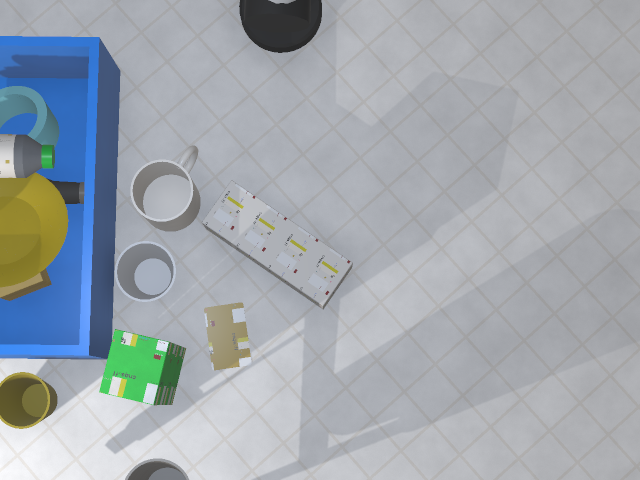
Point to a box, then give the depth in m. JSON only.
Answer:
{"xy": [142, 368], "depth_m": 1.577}

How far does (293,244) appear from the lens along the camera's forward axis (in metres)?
1.72

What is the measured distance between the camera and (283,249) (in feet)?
5.63

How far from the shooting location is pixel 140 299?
170.3 centimetres

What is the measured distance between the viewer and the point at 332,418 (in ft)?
5.77

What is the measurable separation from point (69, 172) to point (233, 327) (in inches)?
12.25

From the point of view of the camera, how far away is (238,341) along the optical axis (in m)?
1.77

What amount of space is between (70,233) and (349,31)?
47.6 cm

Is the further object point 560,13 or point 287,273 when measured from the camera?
point 560,13

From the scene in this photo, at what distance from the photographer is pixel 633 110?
5.936ft

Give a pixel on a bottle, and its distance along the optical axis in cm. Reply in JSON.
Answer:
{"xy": [23, 156], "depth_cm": 163.3}

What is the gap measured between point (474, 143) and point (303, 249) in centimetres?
29.0

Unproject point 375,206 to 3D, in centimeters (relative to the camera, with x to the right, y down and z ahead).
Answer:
(7.6, -4.6, 179.5)

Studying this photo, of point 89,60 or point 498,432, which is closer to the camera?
point 89,60

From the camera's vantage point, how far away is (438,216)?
1.79m

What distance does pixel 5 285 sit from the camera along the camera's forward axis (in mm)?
1663

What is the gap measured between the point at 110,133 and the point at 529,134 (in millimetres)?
571

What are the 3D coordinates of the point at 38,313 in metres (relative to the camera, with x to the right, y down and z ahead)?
(-0.382, 0.100, 1.776)
